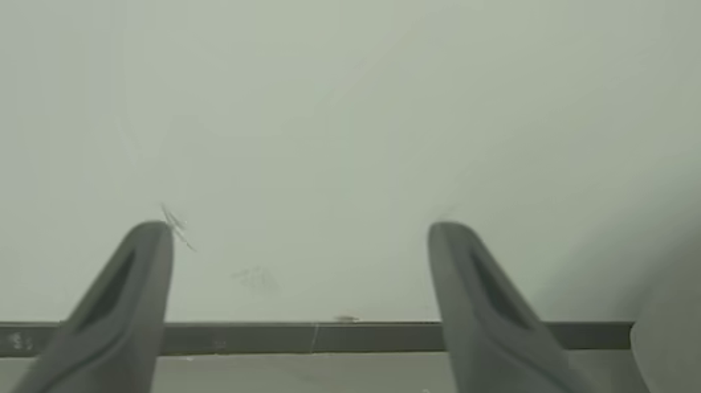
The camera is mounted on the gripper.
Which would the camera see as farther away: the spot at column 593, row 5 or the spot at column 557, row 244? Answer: the spot at column 557, row 244
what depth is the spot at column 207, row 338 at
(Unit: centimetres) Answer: 68.5 cm
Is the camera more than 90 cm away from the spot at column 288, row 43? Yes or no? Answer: no
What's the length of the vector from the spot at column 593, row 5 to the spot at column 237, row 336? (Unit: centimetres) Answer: 47.1 cm
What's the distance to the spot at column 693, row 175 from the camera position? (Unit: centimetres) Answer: 67.3 cm
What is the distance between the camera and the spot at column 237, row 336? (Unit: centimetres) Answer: 69.4 cm
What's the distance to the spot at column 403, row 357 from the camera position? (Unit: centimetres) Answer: 75.2 cm
